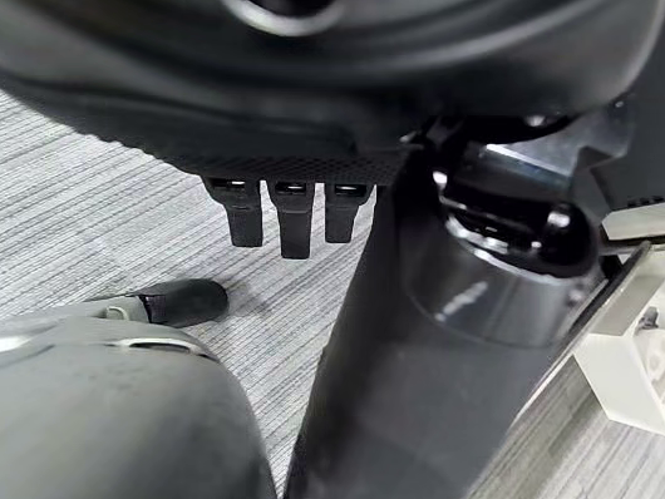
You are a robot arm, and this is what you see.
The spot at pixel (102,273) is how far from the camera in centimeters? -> 57.3 cm
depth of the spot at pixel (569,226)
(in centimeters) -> 7.8 cm
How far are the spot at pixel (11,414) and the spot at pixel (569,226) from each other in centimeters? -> 18.0 cm
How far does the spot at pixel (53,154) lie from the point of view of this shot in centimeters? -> 56.2 cm
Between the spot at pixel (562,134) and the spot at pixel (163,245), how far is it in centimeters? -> 61.3 cm
